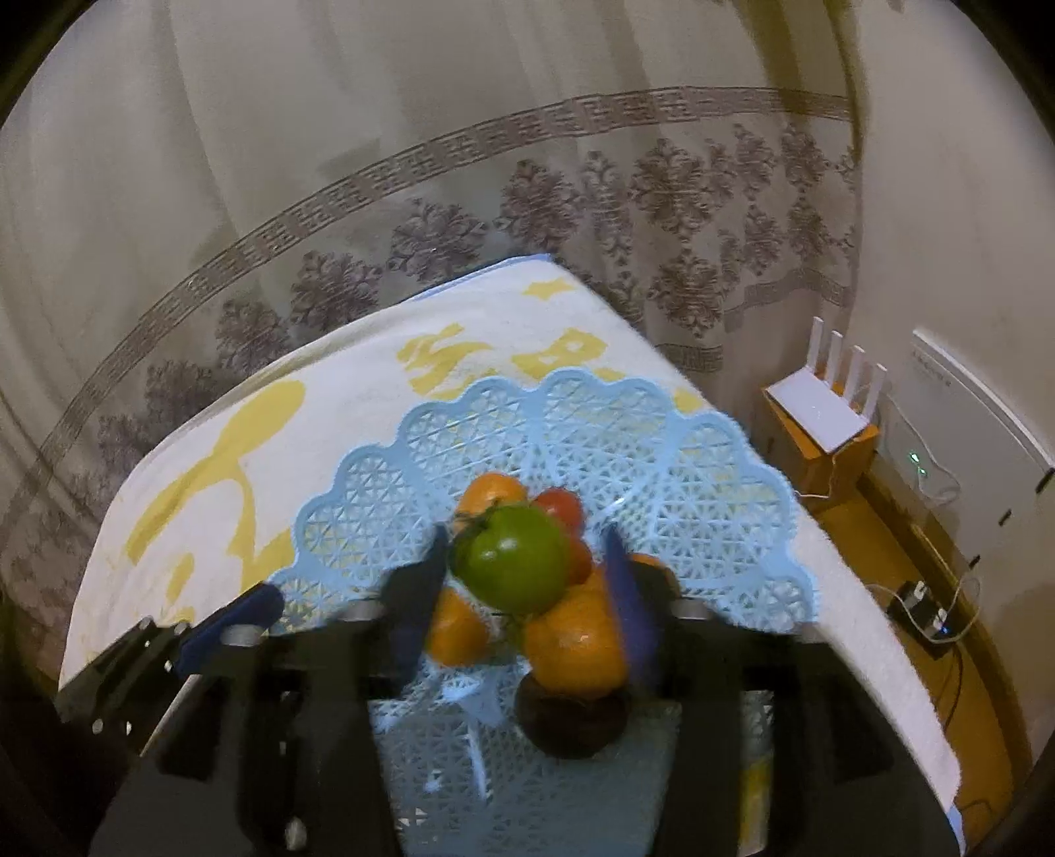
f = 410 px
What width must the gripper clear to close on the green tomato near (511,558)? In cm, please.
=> 3.1
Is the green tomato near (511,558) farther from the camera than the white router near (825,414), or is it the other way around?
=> white router
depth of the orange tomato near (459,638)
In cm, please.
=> 13.8
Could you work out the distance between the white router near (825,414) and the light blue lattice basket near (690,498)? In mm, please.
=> 788
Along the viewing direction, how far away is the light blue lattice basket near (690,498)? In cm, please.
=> 16.7
